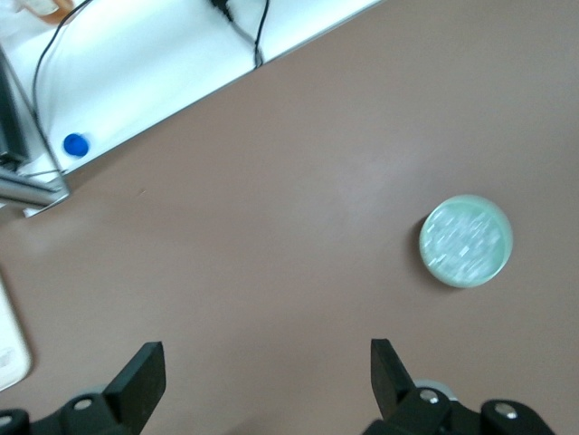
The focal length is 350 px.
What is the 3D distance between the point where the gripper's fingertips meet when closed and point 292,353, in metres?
0.451

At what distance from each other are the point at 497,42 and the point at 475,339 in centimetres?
52.2

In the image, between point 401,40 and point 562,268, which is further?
point 401,40

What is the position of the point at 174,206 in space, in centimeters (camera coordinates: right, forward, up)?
(-20.9, 62.2, 2.3)

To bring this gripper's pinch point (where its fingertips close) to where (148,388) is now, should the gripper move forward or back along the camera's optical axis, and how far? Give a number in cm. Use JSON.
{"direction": "back", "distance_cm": 3.3}

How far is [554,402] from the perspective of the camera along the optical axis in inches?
21.86

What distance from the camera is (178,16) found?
2.156 ft

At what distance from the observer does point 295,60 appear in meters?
0.639

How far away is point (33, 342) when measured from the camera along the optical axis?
60.8 cm

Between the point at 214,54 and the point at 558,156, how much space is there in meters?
0.635

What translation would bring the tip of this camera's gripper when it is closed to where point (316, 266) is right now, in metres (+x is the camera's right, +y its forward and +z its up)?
(0.053, 0.434, -0.022)

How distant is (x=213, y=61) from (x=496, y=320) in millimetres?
669

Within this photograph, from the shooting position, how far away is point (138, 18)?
2.169 ft

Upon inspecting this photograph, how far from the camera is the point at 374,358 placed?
5.62 inches

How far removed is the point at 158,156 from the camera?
63.3 centimetres

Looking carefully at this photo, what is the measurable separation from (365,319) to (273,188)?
0.890ft

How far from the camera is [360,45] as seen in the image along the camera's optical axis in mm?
635

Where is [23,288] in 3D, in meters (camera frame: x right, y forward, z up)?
(-0.480, 0.620, -0.124)

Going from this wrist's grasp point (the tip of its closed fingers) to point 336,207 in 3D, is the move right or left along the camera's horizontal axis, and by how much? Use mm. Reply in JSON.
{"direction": "right", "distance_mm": 89}

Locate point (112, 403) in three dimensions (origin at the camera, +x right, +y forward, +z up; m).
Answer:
(-0.057, 0.110, -0.059)

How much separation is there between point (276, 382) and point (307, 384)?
0.051 meters

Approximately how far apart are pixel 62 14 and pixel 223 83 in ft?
1.140

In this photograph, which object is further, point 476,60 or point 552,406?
point 476,60

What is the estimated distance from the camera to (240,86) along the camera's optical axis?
63.9cm
